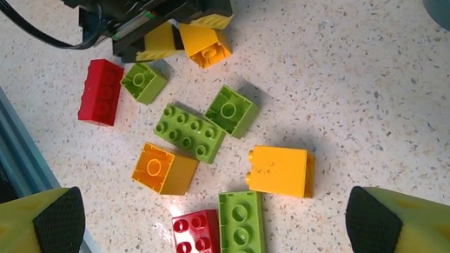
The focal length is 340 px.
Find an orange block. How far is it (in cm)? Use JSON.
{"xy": [280, 171], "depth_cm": 23.2}
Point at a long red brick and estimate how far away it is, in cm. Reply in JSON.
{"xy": [198, 249], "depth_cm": 24.9}
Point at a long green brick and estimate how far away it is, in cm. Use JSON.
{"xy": [243, 240], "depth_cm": 25.2}
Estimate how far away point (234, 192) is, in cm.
25.9
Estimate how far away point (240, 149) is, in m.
0.283
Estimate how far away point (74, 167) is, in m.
0.358
